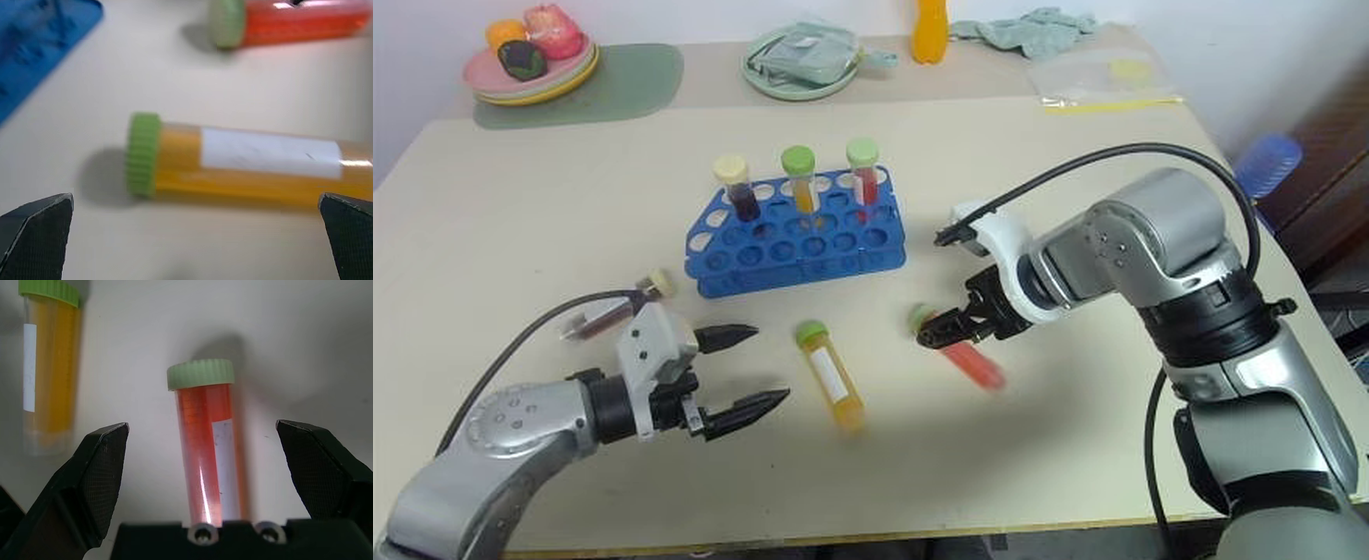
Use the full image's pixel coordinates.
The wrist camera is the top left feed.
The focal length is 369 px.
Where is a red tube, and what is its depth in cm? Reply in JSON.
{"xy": [297, 17], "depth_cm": 21.7}
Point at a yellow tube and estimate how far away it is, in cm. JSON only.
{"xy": [264, 165], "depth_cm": 14.5}
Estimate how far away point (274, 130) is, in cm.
18.0
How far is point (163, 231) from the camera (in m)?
0.147
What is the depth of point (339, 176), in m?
0.144
